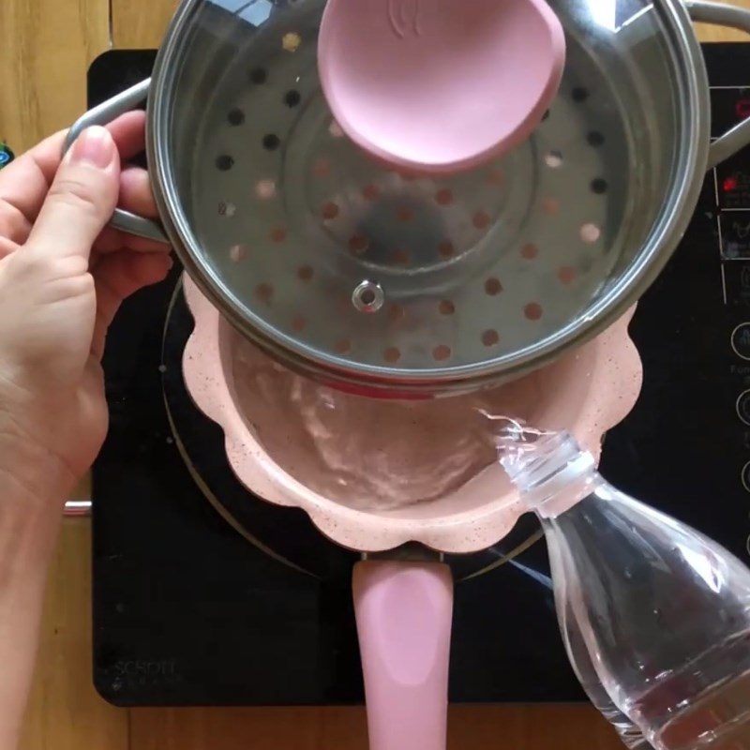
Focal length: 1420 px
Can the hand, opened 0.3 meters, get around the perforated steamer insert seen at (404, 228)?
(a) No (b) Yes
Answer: (b)
